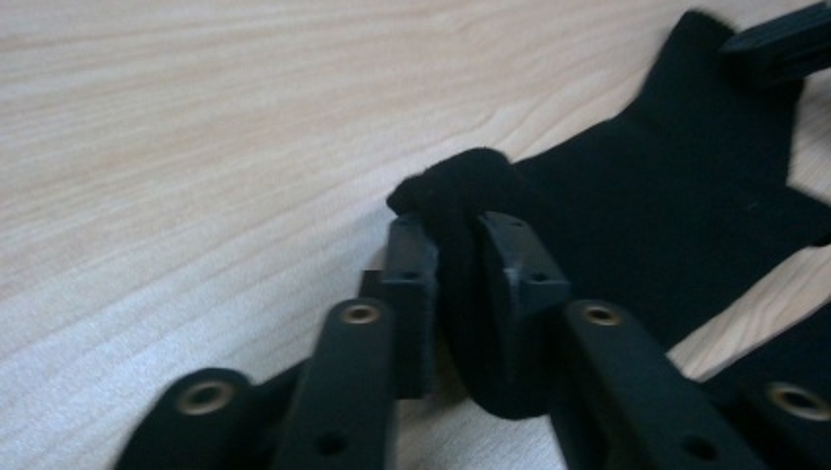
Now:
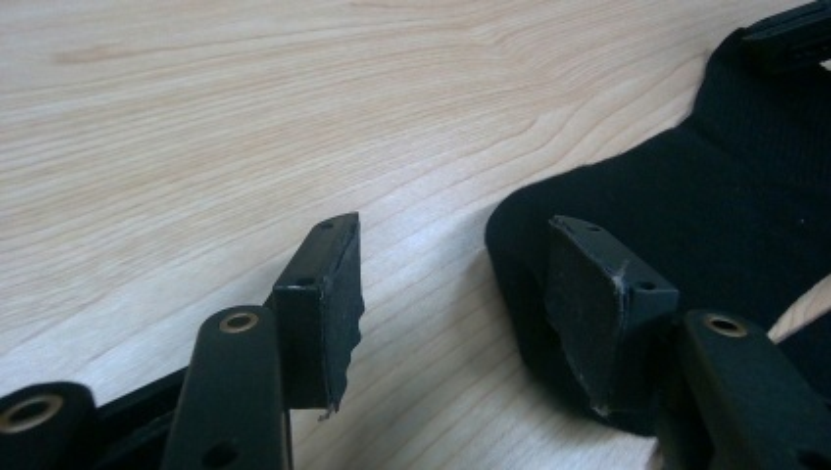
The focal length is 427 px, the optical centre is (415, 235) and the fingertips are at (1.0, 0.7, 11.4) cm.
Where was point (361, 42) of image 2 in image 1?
[308, 30]
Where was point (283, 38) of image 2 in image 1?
[222, 27]
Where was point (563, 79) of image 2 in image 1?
[528, 69]
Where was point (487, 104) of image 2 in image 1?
[440, 97]
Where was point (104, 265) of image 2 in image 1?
out of view
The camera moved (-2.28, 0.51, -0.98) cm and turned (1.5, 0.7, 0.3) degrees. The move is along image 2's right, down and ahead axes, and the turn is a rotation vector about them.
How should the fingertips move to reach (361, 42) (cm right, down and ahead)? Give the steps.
Match in image 1: (308, 30)
Lens distortion: small
Without the rotation = (308, 30) rotated by (-1.5, -0.7, -0.3) degrees = (303, 44)
Shift in x = 303 - 361 = -58 px
Pixels from centre = 303 - 415 = -112 px
Depth = (focal length * move right - pixels from centre * move ahead) / shift = (427 * (-2.28) - (-112) * (-0.98)) / (-58) = (-973.56 - 109.76) / (-58) = -1083.32 / (-58) = 18.7 cm
Right of the camera = (x - centre x) * depth / focal length = (361 - 415) * 18.7 / 427 = -2.4 cm
Down from the camera = (y - centre y) * depth / focal length = (42 - 235) * 18.7 / 427 = -8.5 cm
From the fingertips = (right, down, depth) - fingertips = (-2.4, -8.5, 18.7) - (1.0, 0.7, 11.4) = (-3.4, -9.2, 7.3) cm
Between the fingers? no
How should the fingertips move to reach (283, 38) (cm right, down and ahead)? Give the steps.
Match in image 1: (222, 27)
Lens distortion: small
Without the rotation = (222, 27) rotated by (-1.5, -0.7, -0.3) degrees = (217, 41)
Shift in x = 217 - 283 = -66 px
Pixels from centre = 217 - 415 = -198 px
Depth = (focal length * move right - pixels from centre * move ahead) / shift = (427 * (-2.28) - (-198) * (-0.98)) / (-66) = (-973.56 - 194.04) / (-66) = -1167.6 / (-66) = 17.7 cm
Right of the camera = (x - centre x) * depth / focal length = (283 - 415) * 17.7 / 427 = -5.5 cm
Down from the camera = (y - centre y) * depth / focal length = (38 - 235) * 17.7 / 427 = -8.2 cm
From the fingertips = (right, down, depth) - fingertips = (-5.5, -8.2, 17.7) - (1.0, 0.7, 11.4) = (-6.5, -8.9, 6.3) cm
Between the fingers? no
